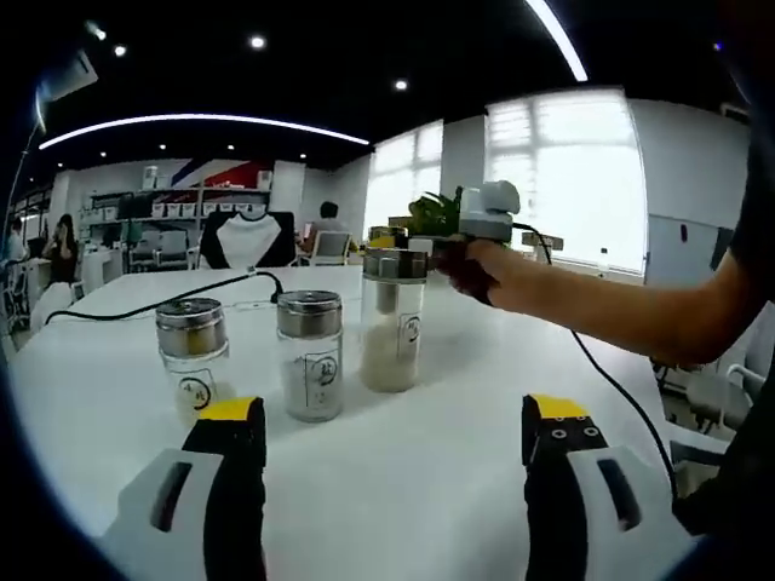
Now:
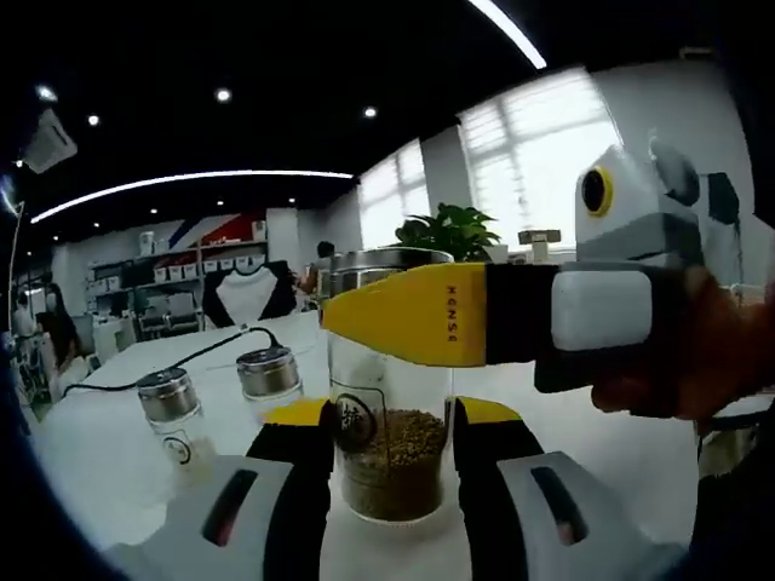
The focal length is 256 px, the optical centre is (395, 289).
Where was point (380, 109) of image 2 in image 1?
[412, 83]
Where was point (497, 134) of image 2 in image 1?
[522, 133]
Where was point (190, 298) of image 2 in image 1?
[184, 237]
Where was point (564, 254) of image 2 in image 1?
[565, 264]
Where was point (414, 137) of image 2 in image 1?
[439, 118]
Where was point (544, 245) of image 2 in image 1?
[549, 250]
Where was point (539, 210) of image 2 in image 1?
[546, 215]
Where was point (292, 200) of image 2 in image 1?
[303, 156]
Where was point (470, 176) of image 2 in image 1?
[487, 167]
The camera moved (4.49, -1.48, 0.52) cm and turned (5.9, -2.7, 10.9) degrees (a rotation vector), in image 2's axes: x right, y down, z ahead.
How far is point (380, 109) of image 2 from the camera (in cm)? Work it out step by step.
In image 1: (412, 83)
Lens distortion: too large to triangulate
Depth by eye ≈ 260.9 cm
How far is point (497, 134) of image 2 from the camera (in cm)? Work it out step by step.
In image 1: (522, 133)
Lens distortion: too large to triangulate
Depth by eye ≈ 209.9 cm
